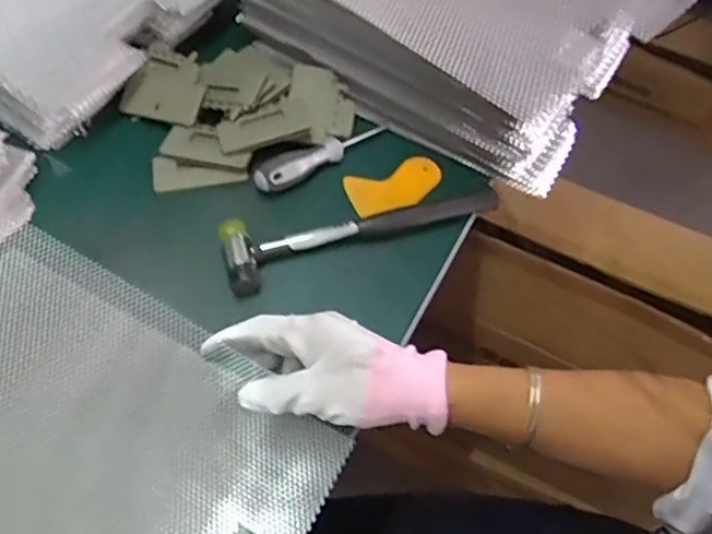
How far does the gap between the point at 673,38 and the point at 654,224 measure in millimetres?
1101

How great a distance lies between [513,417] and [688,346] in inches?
11.41

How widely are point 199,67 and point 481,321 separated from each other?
412 millimetres

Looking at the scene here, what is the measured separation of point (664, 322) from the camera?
23.15 inches

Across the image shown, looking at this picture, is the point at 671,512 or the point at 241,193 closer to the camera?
the point at 671,512

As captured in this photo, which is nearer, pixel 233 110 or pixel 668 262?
pixel 233 110

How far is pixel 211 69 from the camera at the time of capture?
0.60 meters

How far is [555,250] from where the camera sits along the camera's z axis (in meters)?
0.75

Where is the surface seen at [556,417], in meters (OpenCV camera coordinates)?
(0.127, 0.095, 0.401)

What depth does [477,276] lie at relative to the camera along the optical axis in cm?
66.5

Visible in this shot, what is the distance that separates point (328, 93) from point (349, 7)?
0.09 m

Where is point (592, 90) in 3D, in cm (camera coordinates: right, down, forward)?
(25.1, -18.8, 65.2)

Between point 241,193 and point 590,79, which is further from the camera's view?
point 590,79

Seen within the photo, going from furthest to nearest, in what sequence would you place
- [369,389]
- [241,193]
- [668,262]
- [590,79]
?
[668,262], [590,79], [241,193], [369,389]

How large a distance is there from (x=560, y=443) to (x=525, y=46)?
52.0cm

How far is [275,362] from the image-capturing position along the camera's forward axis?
40.7cm

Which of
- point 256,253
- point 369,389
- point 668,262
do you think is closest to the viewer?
point 369,389

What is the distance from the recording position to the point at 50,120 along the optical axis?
53.7cm

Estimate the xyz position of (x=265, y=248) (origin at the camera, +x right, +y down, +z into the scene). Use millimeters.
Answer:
(-75, -16, 510)

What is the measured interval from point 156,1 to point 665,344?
597 mm

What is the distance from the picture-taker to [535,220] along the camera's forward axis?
2.456 ft

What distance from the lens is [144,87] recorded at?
603 mm

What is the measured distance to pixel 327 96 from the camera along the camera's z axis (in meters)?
0.59
